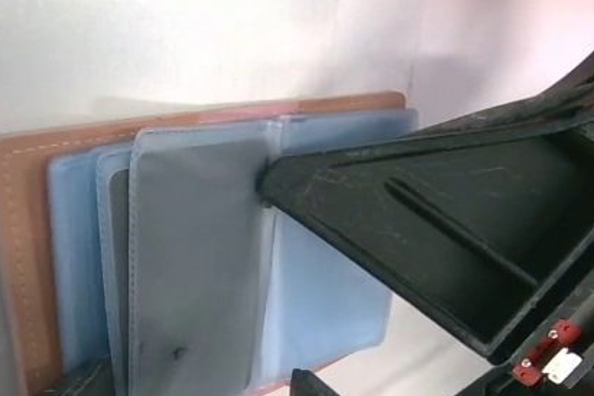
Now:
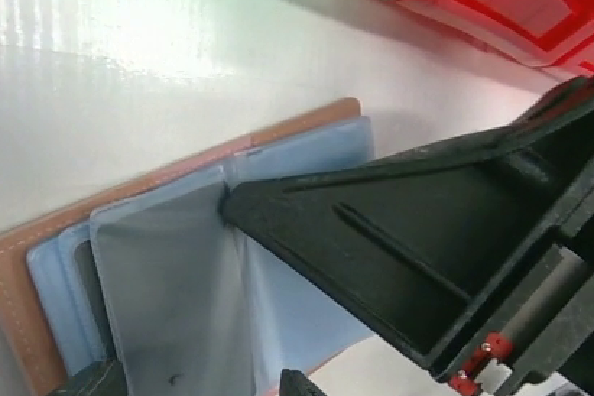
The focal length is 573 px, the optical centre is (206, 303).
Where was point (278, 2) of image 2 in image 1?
out of view
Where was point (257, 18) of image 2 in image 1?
out of view
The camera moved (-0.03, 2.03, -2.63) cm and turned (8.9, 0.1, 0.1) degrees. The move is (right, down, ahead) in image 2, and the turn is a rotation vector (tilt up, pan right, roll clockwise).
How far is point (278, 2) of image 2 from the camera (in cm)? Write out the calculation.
Same point in image 1: out of view, so can't triangulate
Depth ≈ 18.9 cm
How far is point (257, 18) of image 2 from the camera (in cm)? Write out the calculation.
Same point in image 1: out of view, so can't triangulate
Depth ≈ 18.6 cm
